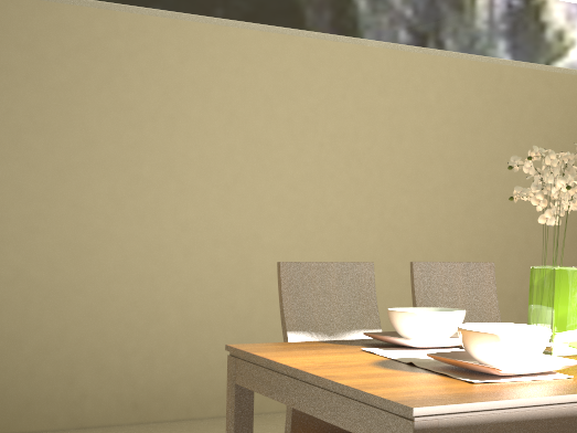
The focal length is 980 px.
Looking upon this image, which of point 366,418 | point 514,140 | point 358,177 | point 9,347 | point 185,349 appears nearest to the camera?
point 366,418

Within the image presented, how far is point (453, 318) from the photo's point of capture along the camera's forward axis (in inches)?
109

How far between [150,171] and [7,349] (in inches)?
46.6

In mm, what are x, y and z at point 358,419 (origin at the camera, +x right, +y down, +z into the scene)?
(151, 442, 2113)

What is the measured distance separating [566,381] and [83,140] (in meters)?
3.56

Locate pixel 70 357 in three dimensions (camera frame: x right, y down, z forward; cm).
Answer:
(-114, 74, 525)

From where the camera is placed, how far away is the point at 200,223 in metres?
5.54

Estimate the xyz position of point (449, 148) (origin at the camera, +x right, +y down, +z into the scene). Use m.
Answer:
(1.03, -0.44, 6.25)

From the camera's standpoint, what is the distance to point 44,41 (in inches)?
204

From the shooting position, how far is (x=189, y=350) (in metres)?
5.52

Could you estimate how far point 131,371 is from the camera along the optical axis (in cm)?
539

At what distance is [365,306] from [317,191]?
106 inches

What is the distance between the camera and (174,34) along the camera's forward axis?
547 cm

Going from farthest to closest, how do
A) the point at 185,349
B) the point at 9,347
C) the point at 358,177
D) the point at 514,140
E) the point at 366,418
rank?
1. the point at 514,140
2. the point at 358,177
3. the point at 185,349
4. the point at 9,347
5. the point at 366,418

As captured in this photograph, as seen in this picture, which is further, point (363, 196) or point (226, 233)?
point (363, 196)

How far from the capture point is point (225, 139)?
18.4 ft

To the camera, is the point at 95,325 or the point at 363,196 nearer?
the point at 95,325

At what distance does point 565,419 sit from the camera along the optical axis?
6.81ft

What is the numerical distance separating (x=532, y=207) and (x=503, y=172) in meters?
0.34

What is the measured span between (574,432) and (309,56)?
4019mm

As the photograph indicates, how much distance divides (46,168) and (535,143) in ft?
10.5

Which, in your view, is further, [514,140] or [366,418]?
[514,140]

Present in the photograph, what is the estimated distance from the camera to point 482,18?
648 cm
